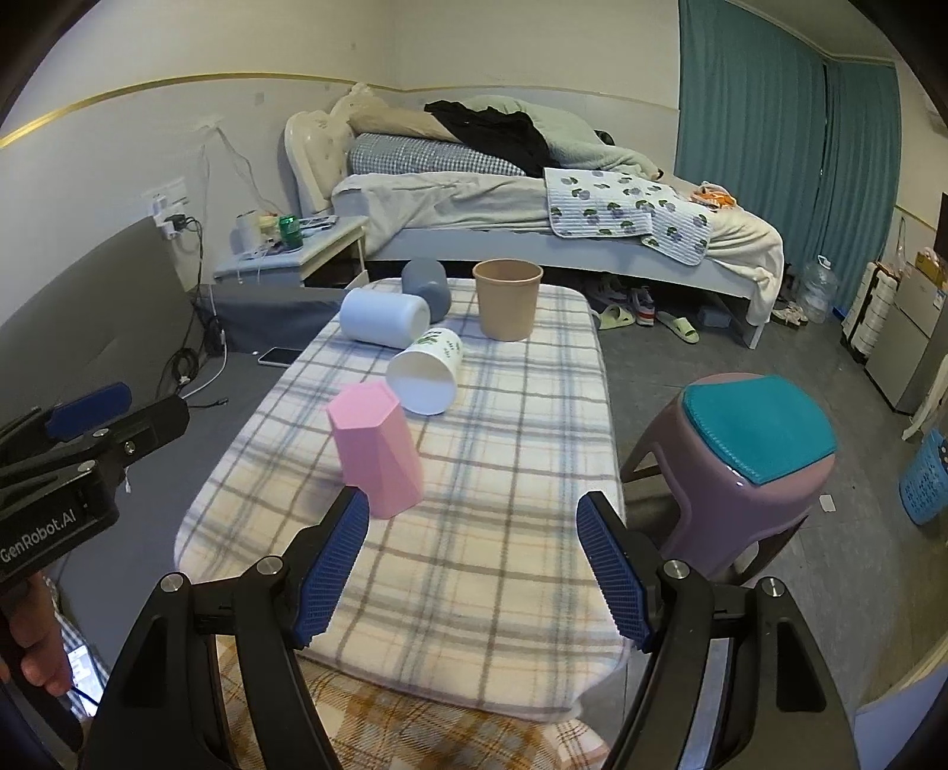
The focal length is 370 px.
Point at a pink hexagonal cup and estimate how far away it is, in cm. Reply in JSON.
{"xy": [376, 450], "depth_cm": 24.0}
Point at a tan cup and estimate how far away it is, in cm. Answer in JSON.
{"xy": [506, 298], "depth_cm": 43.8}
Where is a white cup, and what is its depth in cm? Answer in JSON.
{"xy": [385, 320], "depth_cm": 43.0}
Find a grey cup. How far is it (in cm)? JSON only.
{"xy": [426, 288], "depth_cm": 48.1}
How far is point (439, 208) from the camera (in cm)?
129.3
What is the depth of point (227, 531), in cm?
25.9
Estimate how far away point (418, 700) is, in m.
0.17
